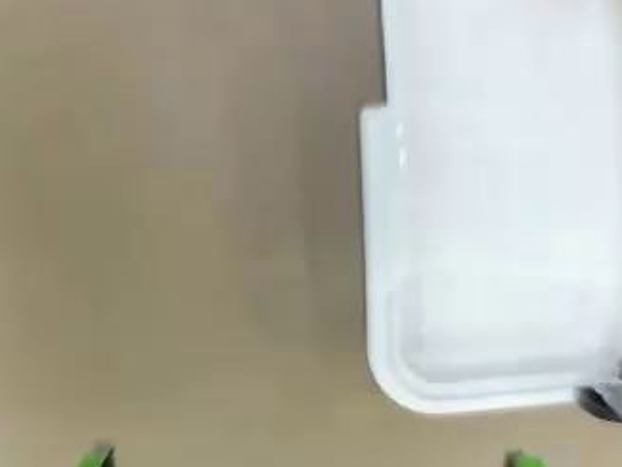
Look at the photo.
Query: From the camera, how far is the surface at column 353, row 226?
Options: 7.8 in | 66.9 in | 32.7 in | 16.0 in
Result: 16.0 in
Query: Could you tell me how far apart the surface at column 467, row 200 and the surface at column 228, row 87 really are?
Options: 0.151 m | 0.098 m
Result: 0.151 m
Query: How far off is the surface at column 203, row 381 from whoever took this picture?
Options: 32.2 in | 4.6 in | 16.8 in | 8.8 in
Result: 16.8 in
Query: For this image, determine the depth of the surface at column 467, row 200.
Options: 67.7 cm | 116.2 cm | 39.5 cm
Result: 39.5 cm
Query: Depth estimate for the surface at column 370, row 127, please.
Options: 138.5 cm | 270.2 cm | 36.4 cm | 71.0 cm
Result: 36.4 cm
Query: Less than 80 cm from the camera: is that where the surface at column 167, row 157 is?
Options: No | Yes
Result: Yes
